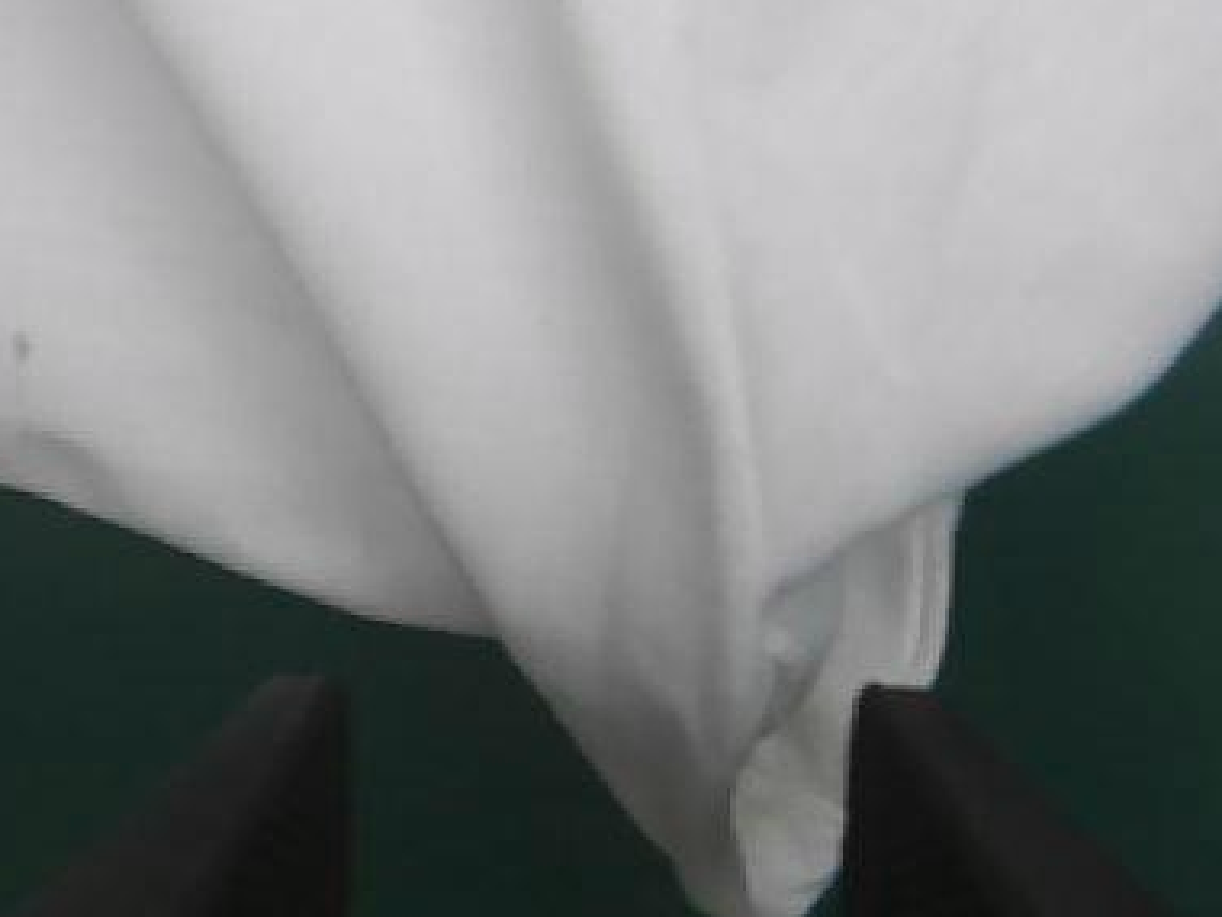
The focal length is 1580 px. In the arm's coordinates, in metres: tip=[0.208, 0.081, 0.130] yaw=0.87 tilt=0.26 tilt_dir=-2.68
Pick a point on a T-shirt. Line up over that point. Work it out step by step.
T-shirt: pixel (522, 98)
Where the gripper would land: (685, 607)
Error right in the image ≈ -0.019 m
Error up in the image ≈ 0.049 m
Image right, in the arm's axes = (cos(yaw), sin(yaw)) = (cos(0.87), sin(0.87)) = (0.645, 0.764)
Image up, in the arm's axes = (-sin(yaw), cos(yaw)) = (-0.764, 0.645)
Move = error right × image right + error up × image up = -0.019 × (0.645, 0.764) + 0.049 × (-0.764, 0.645) = (-0.050, 0.017) m
Goal = tip + move = (0.208, 0.081) + (-0.050, 0.017) = (0.158, 0.098) m
Distance to move = √((-0.050)² + 0.017²) = 0.053 m
Lined up already (within 0.02 m)? 0.053 ≥ 0.02, so no
